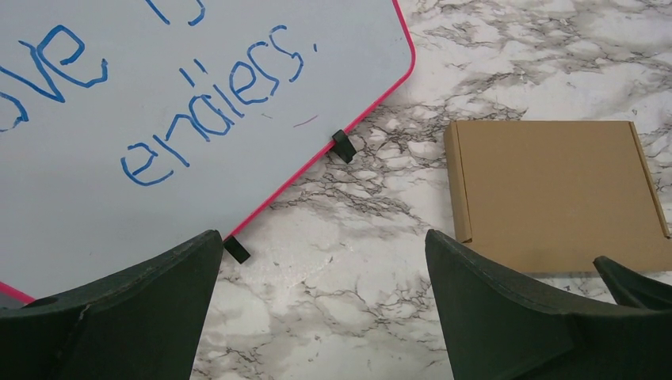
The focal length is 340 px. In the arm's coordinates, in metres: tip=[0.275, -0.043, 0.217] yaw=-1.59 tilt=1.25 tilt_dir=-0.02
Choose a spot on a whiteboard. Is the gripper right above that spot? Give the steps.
Whiteboard: at (178, 100)
Going straight down, the gripper lands at: (328, 288)
Gap right in the picture ≈ -0.119 m
Gap up in the picture ≈ 0.132 m
Picture right, in the arm's axes = (cos(yaw), sin(yaw)) = (cos(-1.59), sin(-1.59)) = (-0.019, -1.000)
Picture up, in the arm's axes = (-sin(yaw), cos(yaw)) = (1.000, -0.019)
Move = gap right * picture right + gap up * picture up = -0.119 * (-0.019, -1.000) + 0.132 * (1.000, -0.019) = (0.134, 0.116) m
New position = tip + move = (0.275, -0.043) + (0.134, 0.116) = (0.409, 0.073) m
Distance to move = sqrt(0.134^2 + 0.116^2) = 0.177 m
Lined up (within 0.02 m)? 0.177 >= 0.02, so no
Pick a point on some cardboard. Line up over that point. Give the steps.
Cardboard: at (556, 205)
Going straight down, the gripper lands at: (328, 288)
Gap right in the picture ≈ 0.225 m
Gap up in the picture ≈ 0.074 m
Picture right, in the arm's axes = (cos(yaw), sin(yaw)) = (cos(-1.59), sin(-1.59)) = (-0.019, -1.000)
Picture up, in the arm's axes = (-sin(yaw), cos(yaw)) = (1.000, -0.019)
Move = gap right * picture right + gap up * picture up = 0.225 * (-0.019, -1.000) + 0.074 * (1.000, -0.019) = (0.070, -0.226) m
New position = tip + move = (0.275, -0.043) + (0.070, -0.226) = (0.345, -0.269) m
Distance to move = sqrt(0.070^2 + (-0.226)^2) = 0.237 m
Lined up before moving (within 0.02 m)? 0.237 >= 0.02, so no
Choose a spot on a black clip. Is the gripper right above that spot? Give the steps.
Black clip: at (344, 150)
Going straight down, the gripper lands at: (328, 288)
Gap right in the picture ≈ 0.015 m
Gap up in the picture ≈ 0.137 m
Picture right, in the arm's axes = (cos(yaw), sin(yaw)) = (cos(-1.59), sin(-1.59)) = (-0.019, -1.000)
Picture up, in the arm's axes = (-sin(yaw), cos(yaw)) = (1.000, -0.019)
Move = gap right * picture right + gap up * picture up = 0.015 * (-0.019, -1.000) + 0.137 * (1.000, -0.019) = (0.137, -0.018) m
New position = tip + move = (0.275, -0.043) + (0.137, -0.018) = (0.412, -0.061) m
Distance to move = sqrt(0.137^2 + (-0.018)^2) = 0.138 m
Lined up (within 0.02 m)? 0.138 >= 0.02, so no
